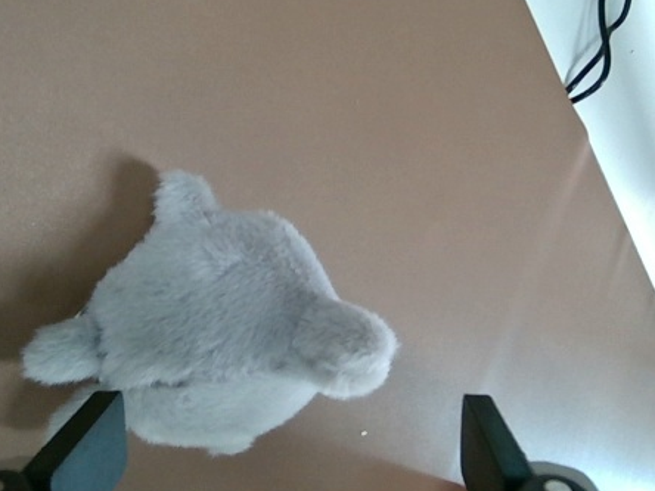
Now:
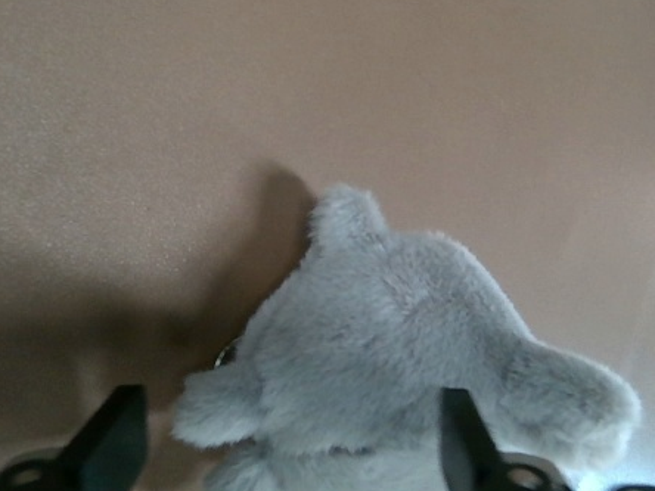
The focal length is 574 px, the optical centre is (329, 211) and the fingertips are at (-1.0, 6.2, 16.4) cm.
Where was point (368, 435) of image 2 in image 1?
[181, 371]
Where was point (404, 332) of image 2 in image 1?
[216, 288]
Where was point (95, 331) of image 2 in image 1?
out of view
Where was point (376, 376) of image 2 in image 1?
[188, 323]
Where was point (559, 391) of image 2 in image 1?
[331, 332]
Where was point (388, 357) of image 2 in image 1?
[200, 308]
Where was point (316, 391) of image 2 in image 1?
[139, 336]
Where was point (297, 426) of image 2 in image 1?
[126, 365]
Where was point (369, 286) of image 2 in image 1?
[190, 252]
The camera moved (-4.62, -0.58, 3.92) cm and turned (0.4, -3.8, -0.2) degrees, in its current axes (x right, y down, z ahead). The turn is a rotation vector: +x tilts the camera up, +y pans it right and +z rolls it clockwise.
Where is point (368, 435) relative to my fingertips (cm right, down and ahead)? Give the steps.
Match in image 1: (181, 371)
Lens distortion: small
Corrected for the turn = (181, 371) rotated by (-0.4, 3.8, 0.2) degrees = (220, 372)
Shift in x = 220 - 368 = -148 px
Pixels from centre = 220 - 329 = -109 px
Depth = (focal length * move right - pixels from centre * move ahead) / shift = (574 * (-4.62) - (-109) * 3.92) / (-148) = (-2651.88 - (-427.28)) / (-148) = -2224.6 / (-148) = 15.0 cm
Right of the camera = (x - centre x) * depth / focal length = (368 - 329) * 15.0 / 574 = 1.0 cm
Down from the camera = (y - centre y) * depth / focal length = (435 - 211) * 15.0 / 574 = 5.9 cm
From the fingertips = (right, down, depth) - fingertips = (1.0, 5.9, 15.0) - (-1.0, 6.2, 16.4) = (2.0, -0.3, -1.4) cm
If I closed now, would that point be between the fingertips? maybe
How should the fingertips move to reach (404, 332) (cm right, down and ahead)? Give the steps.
Match in image 1: (216, 288)
Lens distortion: small
Corrected for the turn = (216, 288) rotated by (-0.4, 3.8, 0.2) degrees = (255, 291)
Shift in x = 255 - 404 = -149 px
Pixels from centre = 255 - 329 = -74 px
Depth = (focal length * move right - pixels from centre * move ahead) / shift = (574 * (-4.62) - (-74) * 3.92) / (-149) = (-2651.88 - (-290.08)) / (-149) = -2361.8 / (-149) = 15.9 cm
Right of the camera = (x - centre x) * depth / focal length = (404 - 329) * 15.9 / 574 = 2.1 cm
Down from the camera = (y - centre y) * depth / focal length = (332 - 211) * 15.9 / 574 = 3.4 cm
From the fingertips = (right, down, depth) - fingertips = (2.1, 3.4, 15.9) - (-1.0, 6.2, 16.4) = (3.1, -2.8, -0.5) cm
If I closed now, would that point be between the fingertips? no
